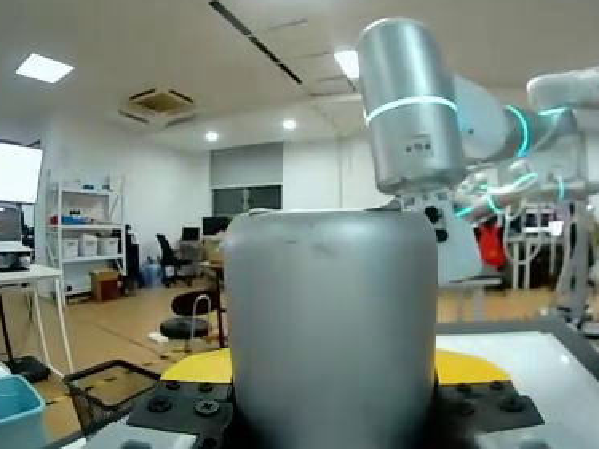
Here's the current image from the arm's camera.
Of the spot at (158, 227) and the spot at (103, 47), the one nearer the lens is the spot at (103, 47).
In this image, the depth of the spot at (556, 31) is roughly 1.92 m.
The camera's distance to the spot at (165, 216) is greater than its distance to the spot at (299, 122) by 0.73 m.
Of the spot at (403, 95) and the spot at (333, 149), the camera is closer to the spot at (403, 95).
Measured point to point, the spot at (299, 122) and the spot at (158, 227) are 2.90 m apart.
